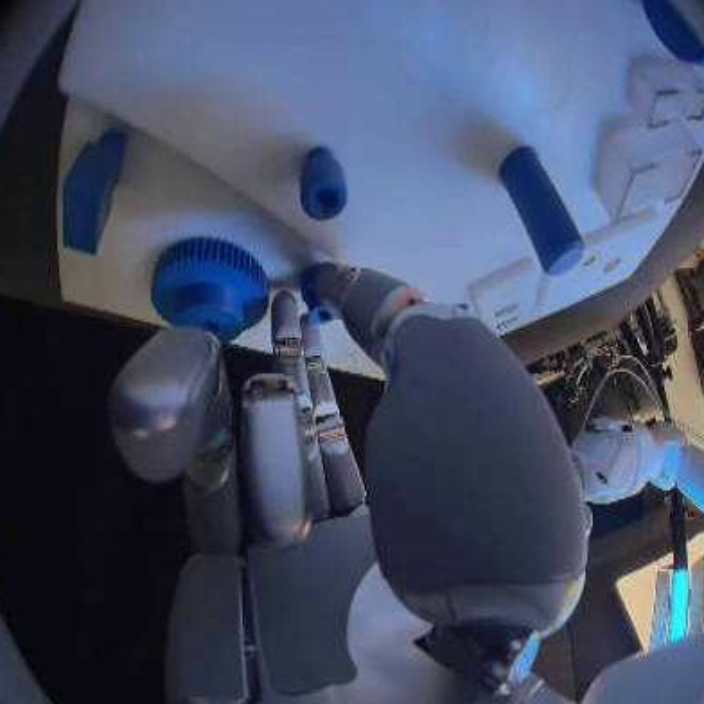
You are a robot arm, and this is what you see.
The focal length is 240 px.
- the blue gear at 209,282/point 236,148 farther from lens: the blue gear at 209,282
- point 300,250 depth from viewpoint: 11.1cm
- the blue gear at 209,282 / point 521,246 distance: 18.0cm
